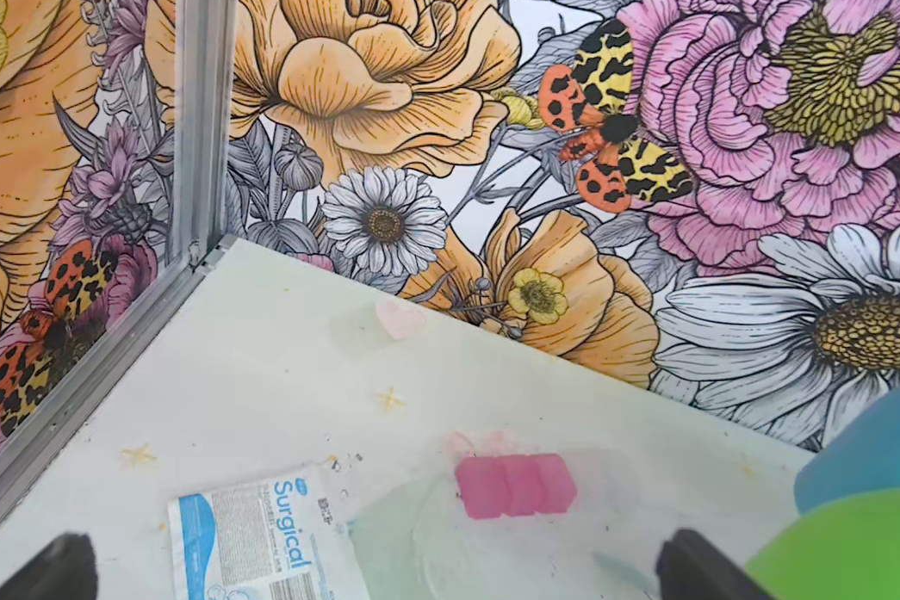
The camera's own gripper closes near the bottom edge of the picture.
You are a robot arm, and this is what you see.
What left-right shift would put the TCP in line with the white-and-blue Surgical packet? In centimetres, please. Maybe 7.6 centimetres left.
how far forward must the claw go to be level with the pink block
In centimetres, please. The pink block: 25.1 centimetres.
I'd like the distance from the camera to the white-and-blue Surgical packet. In centimetres, please. It's 36.9 centimetres away.
Determine whether the pink block is positioned to the right of the gripper in the frame. Yes
